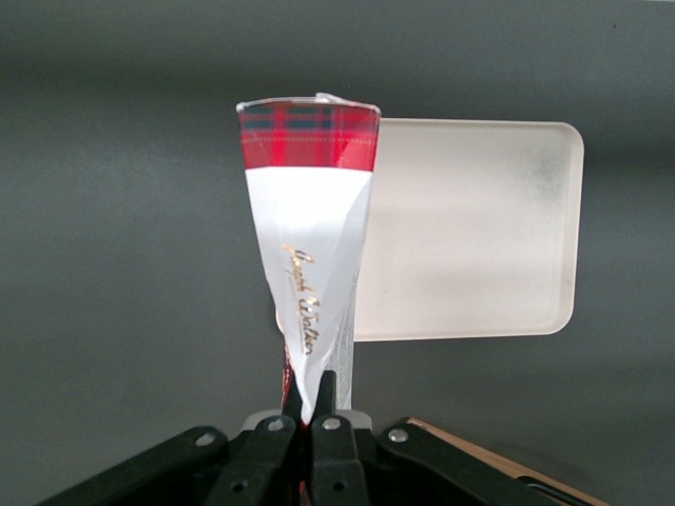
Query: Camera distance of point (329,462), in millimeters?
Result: approximately 93 millimeters
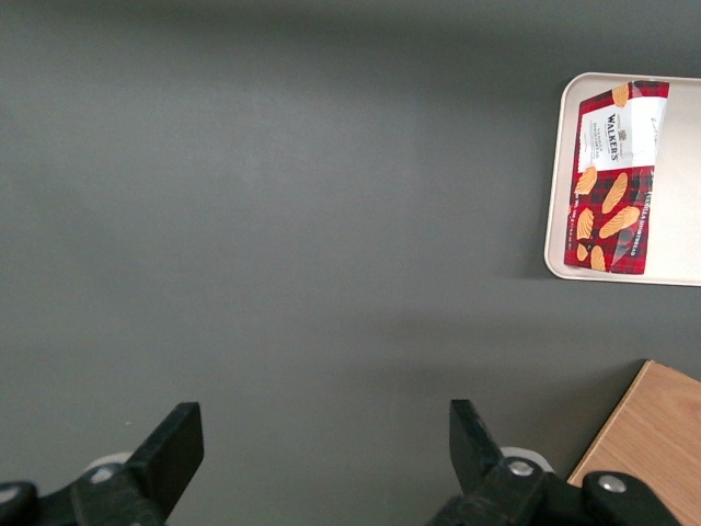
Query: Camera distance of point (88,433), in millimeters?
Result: approximately 608 millimeters
